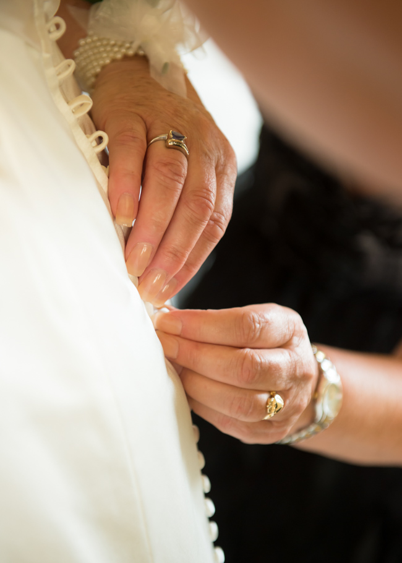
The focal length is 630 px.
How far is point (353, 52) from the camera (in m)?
0.363
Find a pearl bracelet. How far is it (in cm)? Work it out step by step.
Location: (99, 57)
Edge pixels: (75, 72), (135, 41)
Size in the image = √((135 - 75)² + (72 - 41)²) = 68 px
Actual size ≈ 4.9 cm
Depth = focal length × actual size / size in the image = 630 × 4.9 / 68 = 45.4 cm
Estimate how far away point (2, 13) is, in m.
0.389
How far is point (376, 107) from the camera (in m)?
0.379
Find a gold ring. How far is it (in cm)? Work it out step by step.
Location: (173, 141)
Edge pixels: (155, 137), (186, 145)
Size in the image = √((186 - 155)² + (145 - 137)²) = 32 px
Actual size ≈ 2.1 cm
Depth = focal length × actual size / size in the image = 630 × 2.1 / 32 = 41.3 cm
